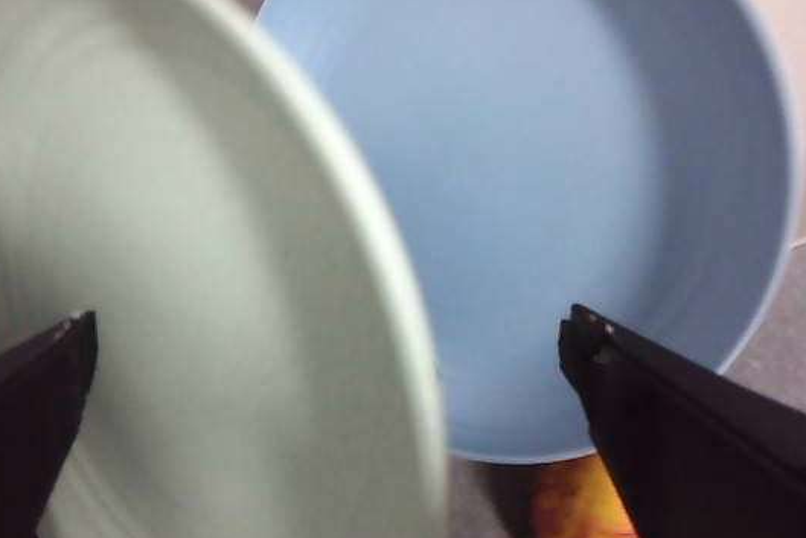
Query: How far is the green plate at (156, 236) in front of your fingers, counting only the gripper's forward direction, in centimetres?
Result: roughly 5.9cm
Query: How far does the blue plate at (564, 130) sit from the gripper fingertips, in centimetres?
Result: roughly 13.6cm
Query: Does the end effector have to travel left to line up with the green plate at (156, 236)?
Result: yep
